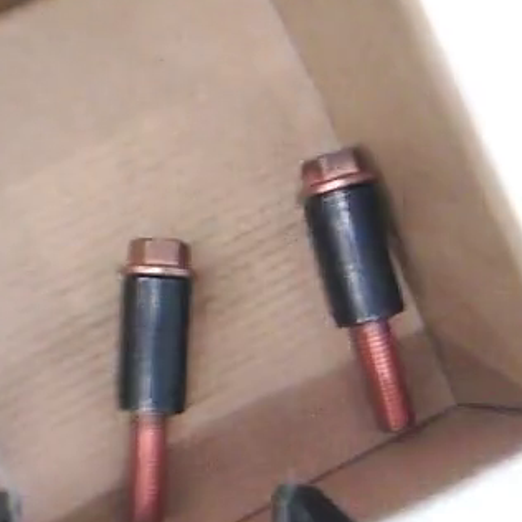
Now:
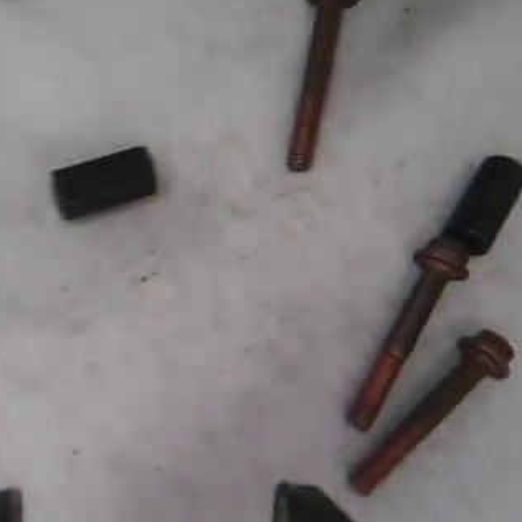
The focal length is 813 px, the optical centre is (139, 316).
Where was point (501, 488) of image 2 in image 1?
out of view
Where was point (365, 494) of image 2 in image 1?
out of view
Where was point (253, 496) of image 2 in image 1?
out of view
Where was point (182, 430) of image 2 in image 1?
out of view
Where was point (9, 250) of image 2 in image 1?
out of view
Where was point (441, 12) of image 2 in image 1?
out of view
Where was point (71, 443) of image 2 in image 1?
out of view
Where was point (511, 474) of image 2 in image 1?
out of view
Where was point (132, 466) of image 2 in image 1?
out of view
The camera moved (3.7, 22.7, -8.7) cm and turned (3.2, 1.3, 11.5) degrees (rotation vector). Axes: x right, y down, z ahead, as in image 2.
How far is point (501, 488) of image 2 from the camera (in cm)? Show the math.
Match in image 1: out of view, so can't triangulate
Estimated depth ≈ 29.4 cm
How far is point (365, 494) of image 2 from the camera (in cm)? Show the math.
Match in image 1: out of view, so can't triangulate
Estimated depth ≈ 28.0 cm
